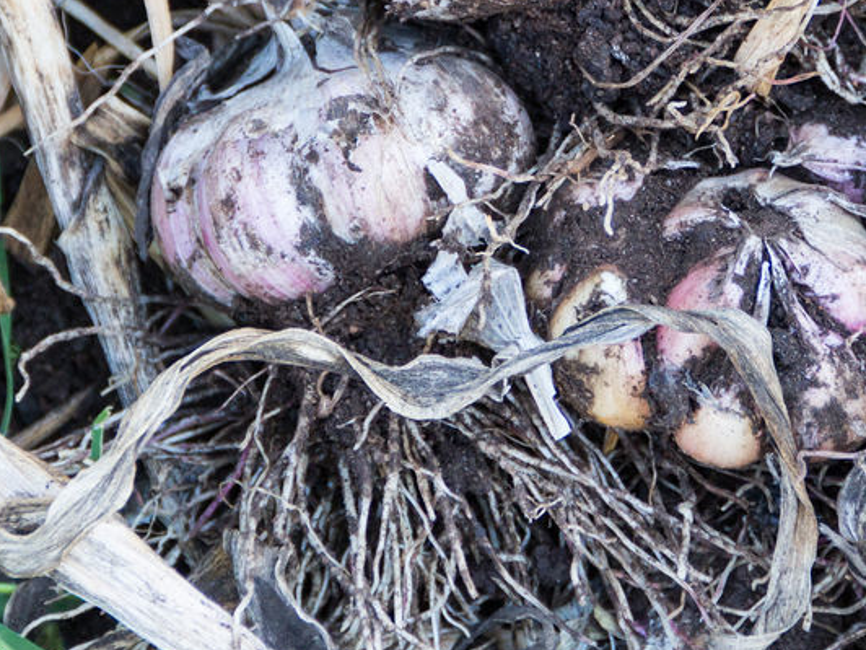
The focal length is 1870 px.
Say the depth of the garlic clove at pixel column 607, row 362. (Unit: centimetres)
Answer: Approximately 27.7 cm
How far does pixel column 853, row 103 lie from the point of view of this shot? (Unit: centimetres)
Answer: Approximately 29.5 cm
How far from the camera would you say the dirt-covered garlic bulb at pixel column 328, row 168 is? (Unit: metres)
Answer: Approximately 0.276 m
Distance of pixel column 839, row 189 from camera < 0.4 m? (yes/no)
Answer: Yes
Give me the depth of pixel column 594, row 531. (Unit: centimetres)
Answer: Approximately 28.9 cm
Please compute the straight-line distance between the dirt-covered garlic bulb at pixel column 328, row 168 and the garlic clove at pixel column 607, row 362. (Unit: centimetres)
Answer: Approximately 5.0 cm
